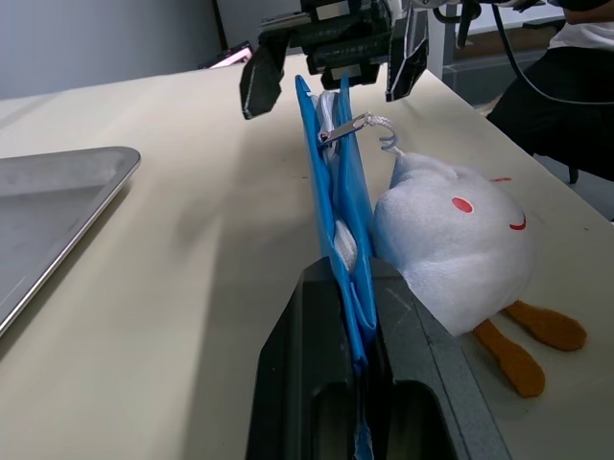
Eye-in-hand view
Pick the nearer of the surface at (201, 143) and the surface at (473, 272).
(1) the surface at (201, 143)
(2) the surface at (473, 272)
=> (2)
Pick the nearer of the surface at (133, 209) and the surface at (607, 227).
(1) the surface at (607, 227)
(2) the surface at (133, 209)
=> (1)
Pick the nearer of the surface at (111, 288) and the surface at (180, 361).
(1) the surface at (111, 288)
(2) the surface at (180, 361)
=> (2)
Distance of the surface at (177, 405) from the lens?
(1) 1506 millimetres
(2) 146 millimetres
(3) 317 millimetres
(4) 691 millimetres
=> (2)
From the surface at (177, 405), how far is the surface at (180, 361)?
=> 21 millimetres
